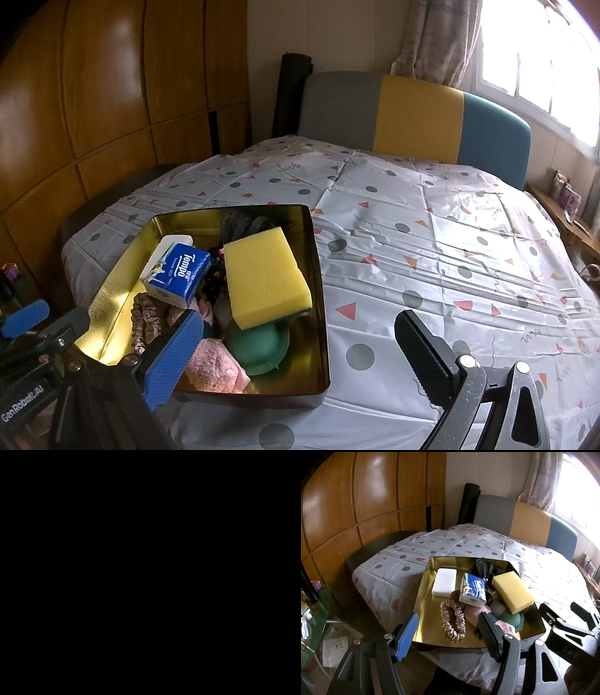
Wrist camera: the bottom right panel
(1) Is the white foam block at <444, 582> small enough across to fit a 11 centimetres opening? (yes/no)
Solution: yes
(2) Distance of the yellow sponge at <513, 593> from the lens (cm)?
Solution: 22.0 centimetres
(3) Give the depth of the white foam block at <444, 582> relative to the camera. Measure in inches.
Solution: 12.4 inches
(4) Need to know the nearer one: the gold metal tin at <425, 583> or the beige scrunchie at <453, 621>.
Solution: the beige scrunchie
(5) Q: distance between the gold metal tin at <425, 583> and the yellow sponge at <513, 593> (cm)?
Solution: 22.4 centimetres
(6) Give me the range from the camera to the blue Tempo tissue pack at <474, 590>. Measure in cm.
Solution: 22.8 centimetres
